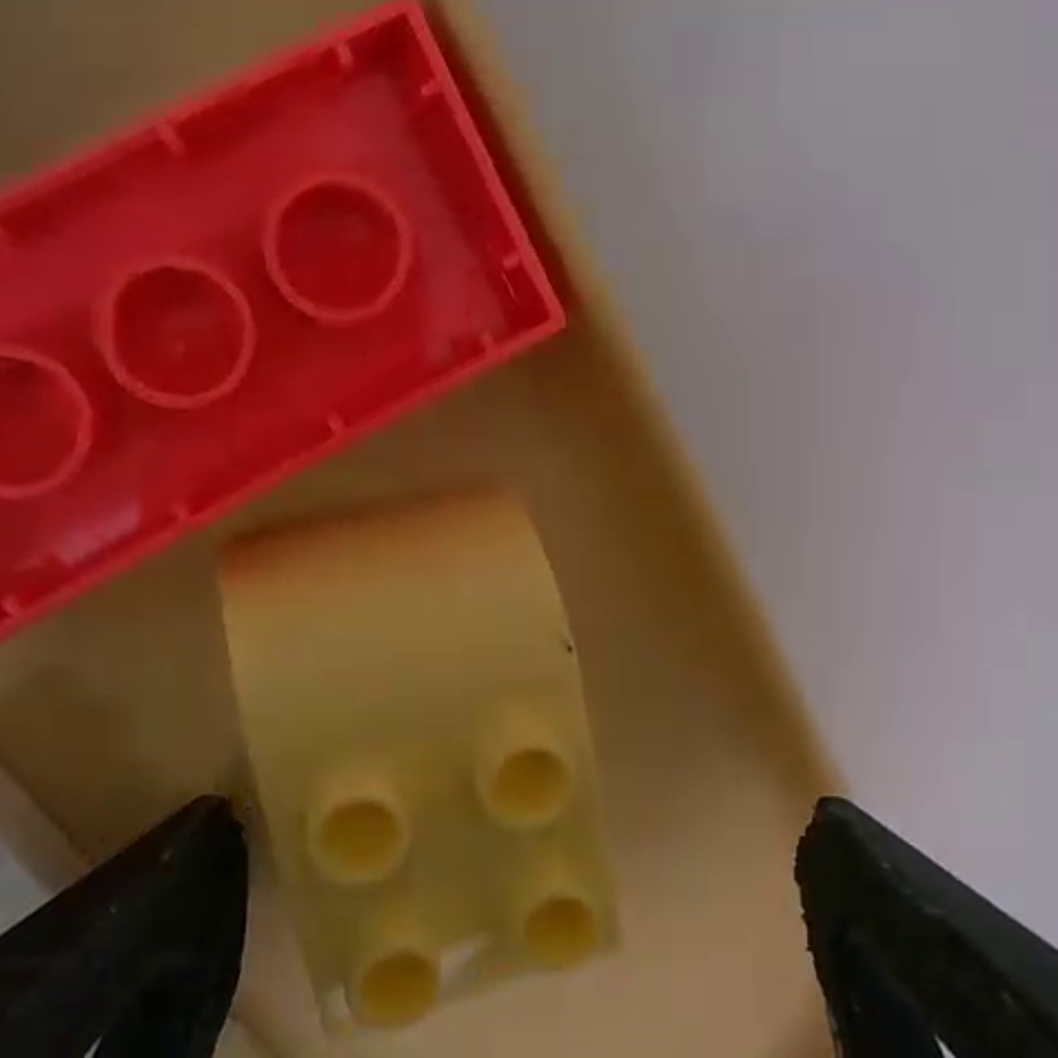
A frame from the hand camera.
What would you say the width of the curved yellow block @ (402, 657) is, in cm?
3.2cm
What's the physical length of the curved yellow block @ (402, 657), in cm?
4.9cm
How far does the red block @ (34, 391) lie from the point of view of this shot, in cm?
7.8cm
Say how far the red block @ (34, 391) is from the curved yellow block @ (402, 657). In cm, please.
4.2cm
